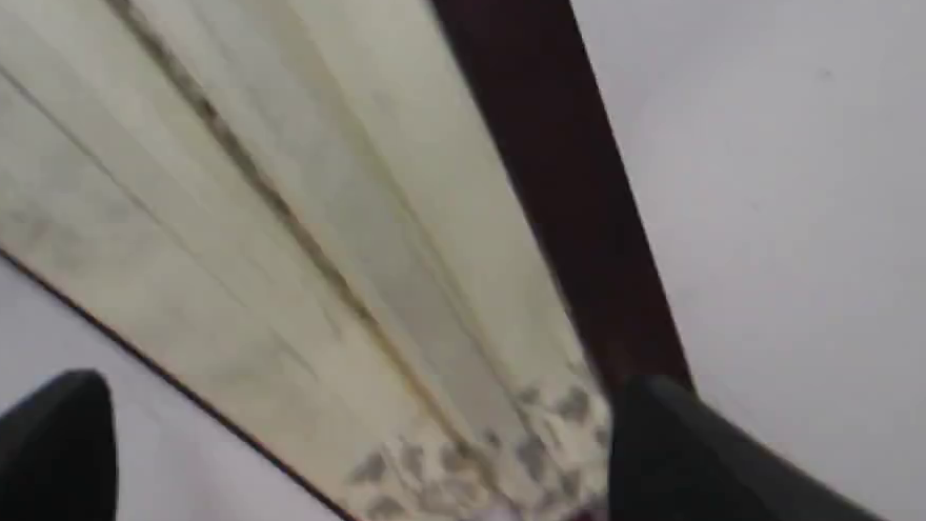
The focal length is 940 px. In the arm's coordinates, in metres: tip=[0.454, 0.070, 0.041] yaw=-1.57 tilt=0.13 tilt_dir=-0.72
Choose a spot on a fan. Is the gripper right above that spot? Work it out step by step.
Fan: at (270, 151)
Going straight down, the gripper lands at: (335, 311)
Error right in the picture ≈ -0.012 m
Error up in the picture ≈ 0.029 m
Picture right, in the arm's axes = (cos(yaw), sin(yaw)) = (cos(-1.57), sin(-1.57)) = (0.001, -1.000)
Picture up, in the arm's axes = (-sin(yaw), cos(yaw)) = (1.000, 0.001)
Move = error right · picture right + error up · picture up = -0.012 · (0.001, -1.000) + 0.029 · (1.000, 0.001) = (0.029, 0.012) m
New position = tip + move = (0.454, 0.070) + (0.029, 0.012) = (0.483, 0.082) m
Length of the move = √(0.029² + 0.012²) = 0.031 m
Lined up (within 0.02 m)? 0.031 ≥ 0.02, so no
